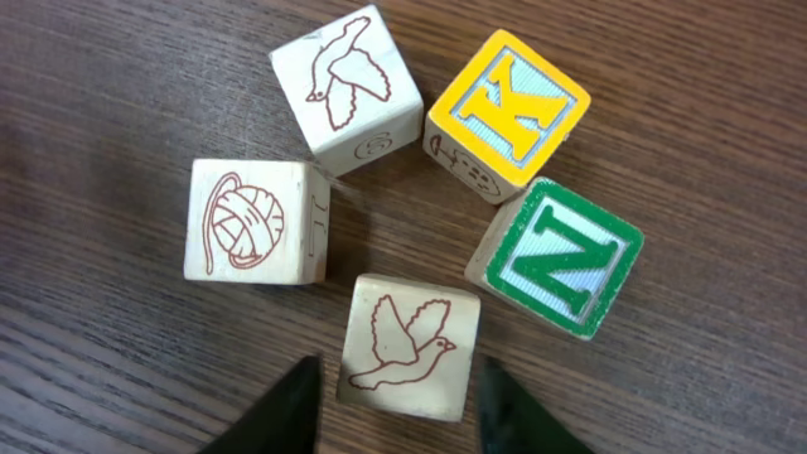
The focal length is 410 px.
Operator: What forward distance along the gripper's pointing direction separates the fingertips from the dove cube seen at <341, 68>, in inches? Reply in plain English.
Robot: The approach-axis offset between the TCP and the dove cube seen at <341, 68> is 1.4 in.
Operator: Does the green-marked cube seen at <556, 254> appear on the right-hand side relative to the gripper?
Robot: yes
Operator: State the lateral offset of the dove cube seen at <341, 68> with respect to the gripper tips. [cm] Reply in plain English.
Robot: Lining my fingers up with the dove cube seen at <341, 68> takes a sideways move of 1.5 cm left.
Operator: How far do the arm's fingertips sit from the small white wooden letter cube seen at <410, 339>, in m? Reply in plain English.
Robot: The separation between the fingertips and the small white wooden letter cube seen at <410, 339> measures 0.009 m.
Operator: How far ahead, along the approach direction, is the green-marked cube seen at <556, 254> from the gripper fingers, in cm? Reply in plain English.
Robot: Ignoring sideways offset, the green-marked cube seen at <556, 254> is ahead of the fingertips along the gripper's axis by 1.3 cm.
